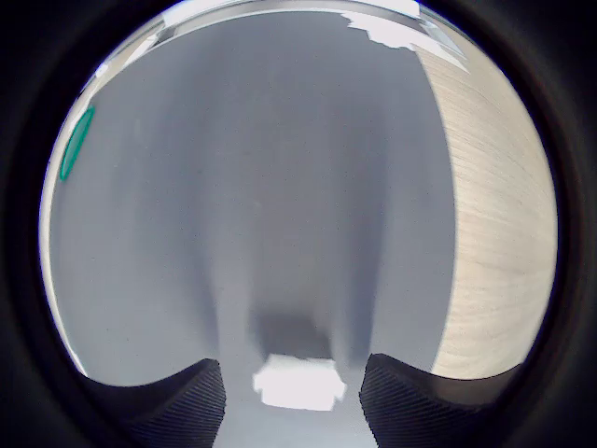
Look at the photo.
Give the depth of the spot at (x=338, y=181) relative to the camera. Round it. 10 centimetres
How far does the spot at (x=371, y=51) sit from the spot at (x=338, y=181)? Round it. 9 centimetres
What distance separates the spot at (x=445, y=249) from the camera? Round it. 9 centimetres
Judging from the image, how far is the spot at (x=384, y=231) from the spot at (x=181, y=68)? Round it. 15 centimetres
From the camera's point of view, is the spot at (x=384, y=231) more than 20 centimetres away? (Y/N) N
